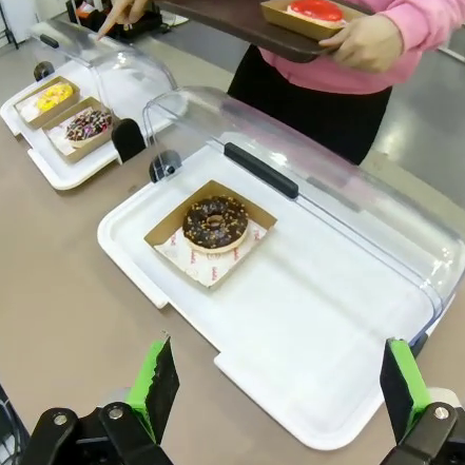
Does a 4 centimetres opening suffice to grasp the donut at x=217, y=219 across its width? True or false? -> False.
how far away is the brown cardboard box at x=104, y=135 from the donut at x=217, y=219
Reply in plain English. -> It comes to 30.9 centimetres.
Checking: how far is the donut at x=217, y=219 from my camera right now? Reply in plain English. -> Maybe 53.6 centimetres.
Work out which of the brown cardboard box at x=104, y=135 and the tray at x=298, y=332 is closer to the camera. Reply in plain English. -> The tray sits closer.
